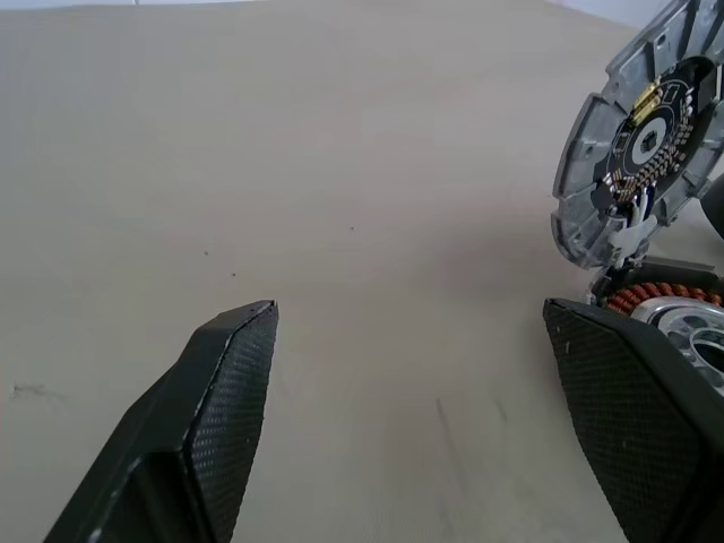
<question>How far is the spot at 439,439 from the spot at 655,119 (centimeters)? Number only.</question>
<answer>10.7</answer>
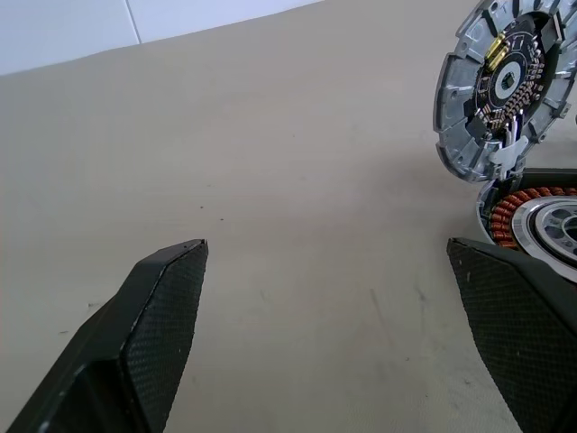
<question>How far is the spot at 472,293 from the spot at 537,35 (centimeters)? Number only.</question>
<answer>10.4</answer>
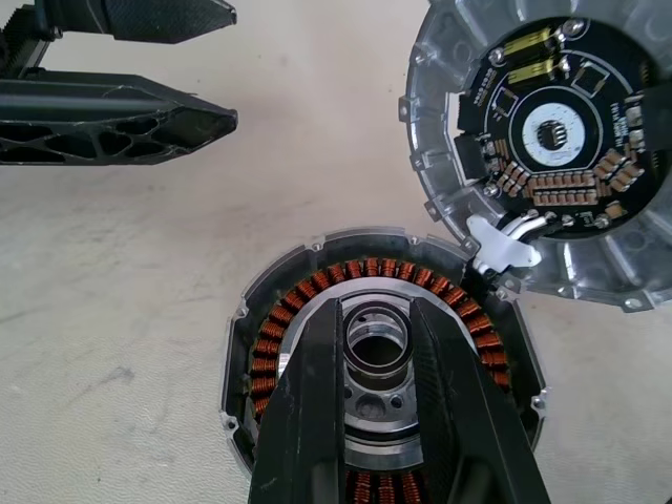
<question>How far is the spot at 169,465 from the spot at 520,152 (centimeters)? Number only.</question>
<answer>13.3</answer>
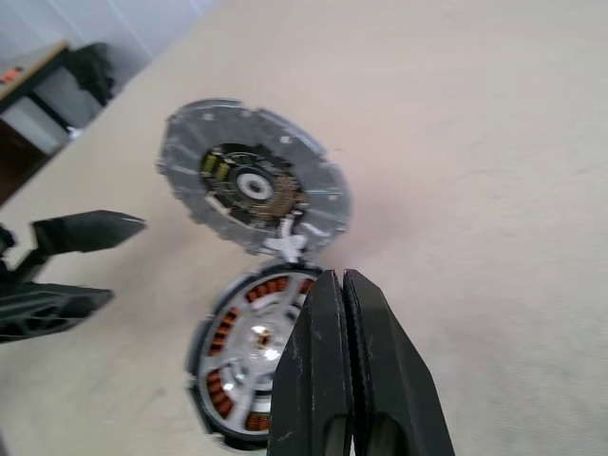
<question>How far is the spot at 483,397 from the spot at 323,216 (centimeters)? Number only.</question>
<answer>9.7</answer>
